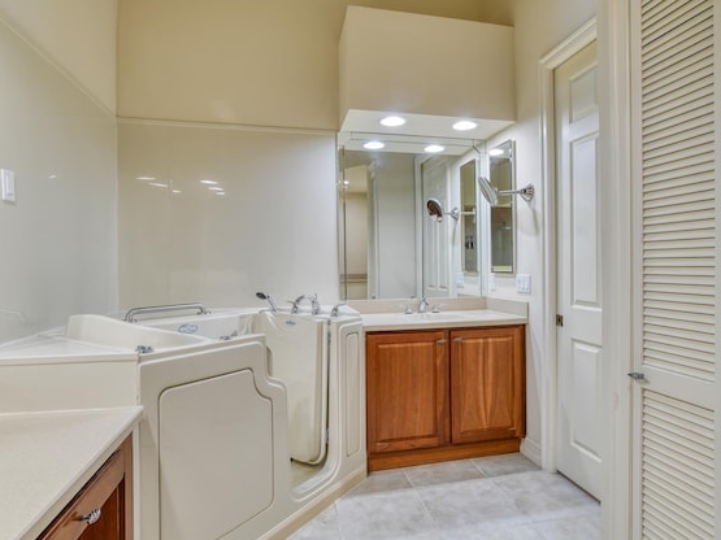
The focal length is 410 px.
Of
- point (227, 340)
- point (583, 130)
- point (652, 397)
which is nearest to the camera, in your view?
point (652, 397)

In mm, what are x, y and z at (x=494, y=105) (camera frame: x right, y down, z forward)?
(839, -1026, 2505)

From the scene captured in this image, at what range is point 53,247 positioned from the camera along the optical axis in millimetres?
1838

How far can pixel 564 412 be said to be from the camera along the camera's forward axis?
2.21 metres

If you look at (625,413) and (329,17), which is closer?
(625,413)

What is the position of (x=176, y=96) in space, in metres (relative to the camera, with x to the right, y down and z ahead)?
(-1.14, -1.08, 2.60)

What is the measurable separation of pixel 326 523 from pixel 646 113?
2040 mm

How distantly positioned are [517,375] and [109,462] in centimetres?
214

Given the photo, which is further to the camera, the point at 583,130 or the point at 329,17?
the point at 329,17

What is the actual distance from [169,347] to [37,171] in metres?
0.96

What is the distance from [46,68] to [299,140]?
1.34 metres

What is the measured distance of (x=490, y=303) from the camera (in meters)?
2.86

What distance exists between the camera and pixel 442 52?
2423 mm

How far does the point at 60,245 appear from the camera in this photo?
189 cm

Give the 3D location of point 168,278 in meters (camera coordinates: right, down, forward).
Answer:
(-1.19, 0.05, 2.61)

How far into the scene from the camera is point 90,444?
1019mm

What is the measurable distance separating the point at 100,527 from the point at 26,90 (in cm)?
162

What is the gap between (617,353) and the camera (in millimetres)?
1288

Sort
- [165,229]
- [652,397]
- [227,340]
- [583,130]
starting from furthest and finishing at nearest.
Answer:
[165,229], [583,130], [227,340], [652,397]

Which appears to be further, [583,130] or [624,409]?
[583,130]

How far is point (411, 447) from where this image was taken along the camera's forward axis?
2351mm

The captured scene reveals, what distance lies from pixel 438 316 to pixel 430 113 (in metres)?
1.28

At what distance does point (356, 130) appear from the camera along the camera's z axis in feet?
9.22
